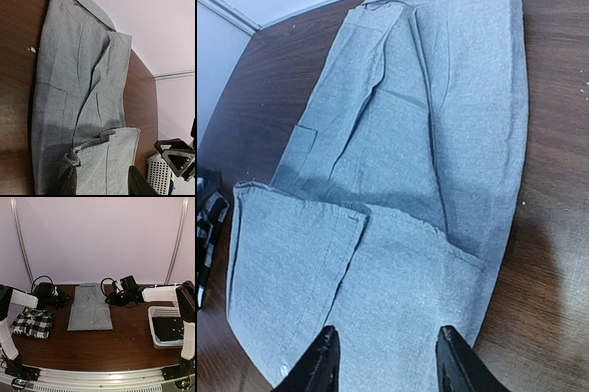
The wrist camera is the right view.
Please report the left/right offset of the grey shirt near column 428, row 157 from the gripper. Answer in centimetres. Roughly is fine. right 3 cm
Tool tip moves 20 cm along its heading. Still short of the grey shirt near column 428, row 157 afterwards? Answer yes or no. no
